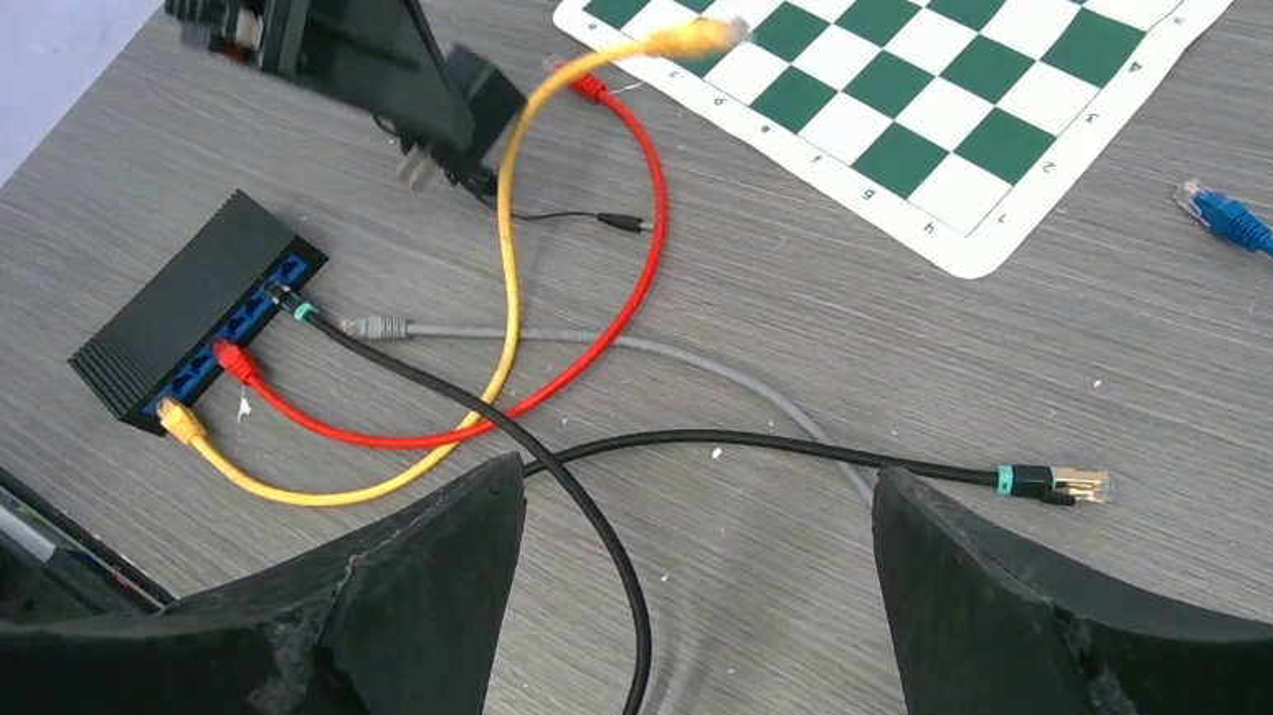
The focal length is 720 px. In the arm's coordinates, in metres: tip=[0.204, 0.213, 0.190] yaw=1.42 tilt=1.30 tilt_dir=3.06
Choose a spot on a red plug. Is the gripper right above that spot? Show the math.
Red plug: pixel (230, 355)
Going straight down, the gripper lands at: (789, 596)
Gap right in the picture ~ -0.306 m
Gap up in the picture ~ 0.135 m
Picture right, in the arm's axes = (cos(yaw), sin(yaw)) = (cos(1.42), sin(1.42)) = (0.150, 0.989)
Picture up, in the arm's axes = (-sin(yaw), cos(yaw)) = (-0.989, 0.150)
Move = gap right * picture right + gap up * picture up = -0.306 * (0.150, 0.989) + 0.135 * (-0.989, 0.150) = (-0.179, -0.282) m
New position = tip + move = (0.204, 0.213) + (-0.179, -0.282) = (0.025, -0.069) m
Length of the move = sqrt((-0.179)**2 + (-0.282)**2) = 0.334 m
Lined up (within 0.02 m)? 0.334 >= 0.02, so no
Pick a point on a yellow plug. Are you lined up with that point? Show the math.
Yellow plug: pixel (182, 425)
Going straight down, the gripper lands at: (789, 596)
Gap right in the picture ~ -0.326 m
Gap up in the picture ~ 0.095 m
Picture right, in the arm's axes = (cos(yaw), sin(yaw)) = (cos(1.42), sin(1.42)) = (0.150, 0.989)
Picture up, in the arm's axes = (-sin(yaw), cos(yaw)) = (-0.989, 0.150)
Move = gap right * picture right + gap up * picture up = -0.326 * (0.150, 0.989) + 0.095 * (-0.989, 0.150) = (-0.143, -0.308) m
New position = tip + move = (0.204, 0.213) + (-0.143, -0.308) = (0.061, -0.095) m
Length of the move = sqrt((-0.143)**2 + (-0.308)**2) = 0.340 m
Lined up (within 0.02 m)? 0.340 >= 0.02, so no
